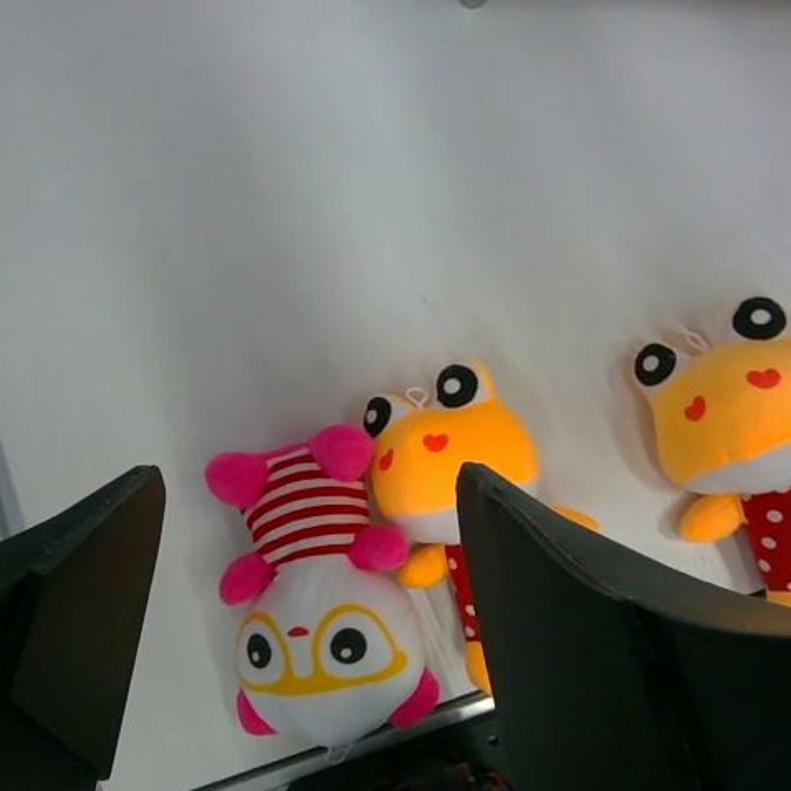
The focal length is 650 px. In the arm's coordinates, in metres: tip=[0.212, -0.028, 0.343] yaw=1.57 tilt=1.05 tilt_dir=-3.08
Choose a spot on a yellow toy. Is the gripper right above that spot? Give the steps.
Yellow toy: pixel (424, 442)
Going straight down, the gripper lands at: (361, 500)
Error right in the image ≈ 0.040 m
Error up in the image ≈ 0.035 m
Image right, in the arm's axes = (cos(yaw), sin(yaw)) = (cos(1.57), sin(1.57)) = (0.001, 1.000)
Image up, in the arm's axes = (-sin(yaw), cos(yaw)) = (-1.000, 0.001)
Move = error right · image right + error up · image up = 0.040 · (0.001, 1.000) + 0.035 · (-1.000, 0.001) = (-0.035, 0.040) m
Goal = tip + move = (0.212, -0.028) + (-0.035, 0.040) = (0.177, 0.012) m
Length of the move = √((-0.035)² + 0.040²) = 0.053 m
Lined up (within 0.02 m)? 0.053 ≥ 0.02, so no
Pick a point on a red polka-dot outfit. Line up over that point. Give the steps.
Red polka-dot outfit: pixel (785, 520)
Going straight down, the gripper lands at: (361, 500)
Error right in the image ≈ 0.257 m
Error up in the image ≈ -0.014 m
Image right, in the arm's axes = (cos(yaw), sin(yaw)) = (cos(1.57), sin(1.57)) = (0.001, 1.000)
Image up, in the arm's axes = (-sin(yaw), cos(yaw)) = (-1.000, 0.001)
Move = error right · image right + error up · image up = 0.257 · (0.001, 1.000) + (-0.014) · (-1.000, 0.001) = (0.014, 0.257) m
Goal = tip + move = (0.212, -0.028) + (0.014, 0.257) = (0.226, 0.229) m
Length of the move = √(0.014² + 0.257²) = 0.257 m
Already lined up (within 0.02 m)? 0.257 ≥ 0.02, so no
